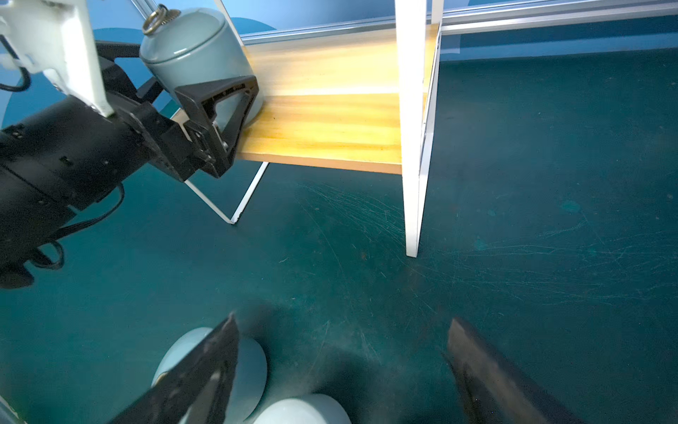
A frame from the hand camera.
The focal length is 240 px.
Q: Please report the left/right offset of the grey-blue tea canister located at (191, 50) from the gripper.
[A] 4.7 in to the right [B] 4.7 in to the left
A: [B]
Q: would 10 in of forward travel leave the gripper short of the grey-blue tea canister located at (191, 50)
[A] Yes [B] No
A: [B]
Q: on the wrist cam picture how far up or down is the grey-blue tea canister located at (191, 50) from where the fingers aim
[A] 4.1 in up [B] 4.1 in down
A: [A]
